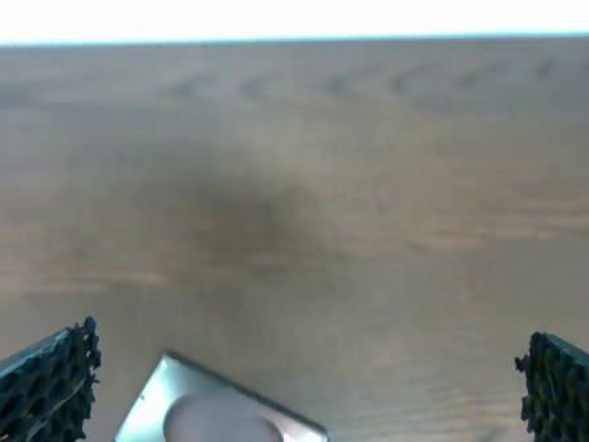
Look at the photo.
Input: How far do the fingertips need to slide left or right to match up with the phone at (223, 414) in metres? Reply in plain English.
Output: Around 0.081 m to the left.
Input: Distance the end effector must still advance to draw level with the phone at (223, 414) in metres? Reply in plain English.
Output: The phone at (223, 414) is 0.177 m ahead.
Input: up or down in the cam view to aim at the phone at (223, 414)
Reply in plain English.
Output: The answer is down.
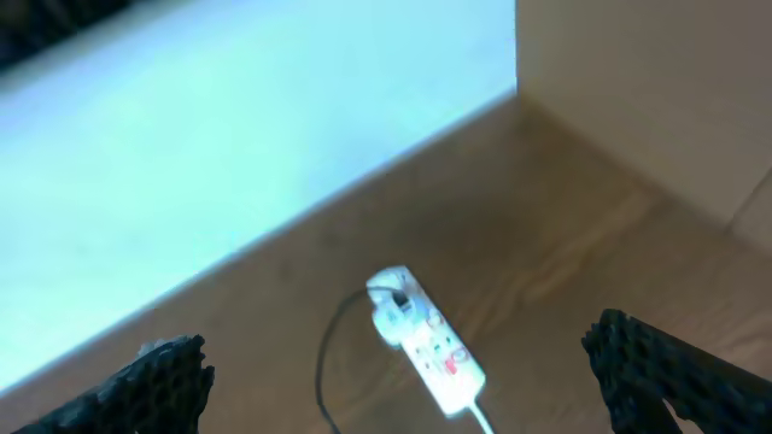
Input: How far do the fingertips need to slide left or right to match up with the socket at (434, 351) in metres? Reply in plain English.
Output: Around 0.064 m to the right.
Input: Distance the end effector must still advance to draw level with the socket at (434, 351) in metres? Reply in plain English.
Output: The socket at (434, 351) is 0.309 m ahead.
